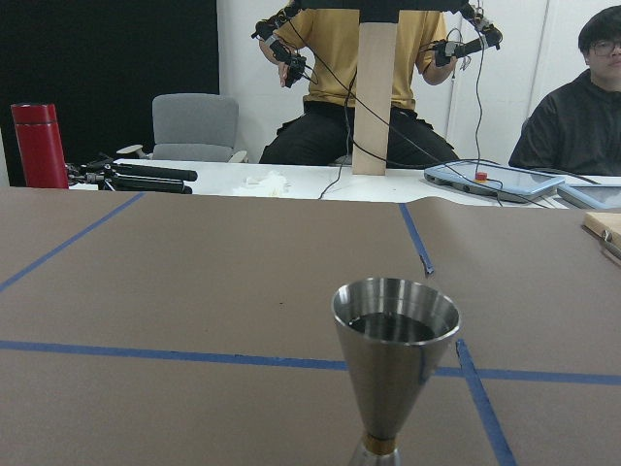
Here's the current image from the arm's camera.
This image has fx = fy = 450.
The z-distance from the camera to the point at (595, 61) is 151 cm.
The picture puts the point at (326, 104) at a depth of 162 cm.
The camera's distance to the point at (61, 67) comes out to 230 cm.
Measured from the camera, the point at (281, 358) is 33 cm away.
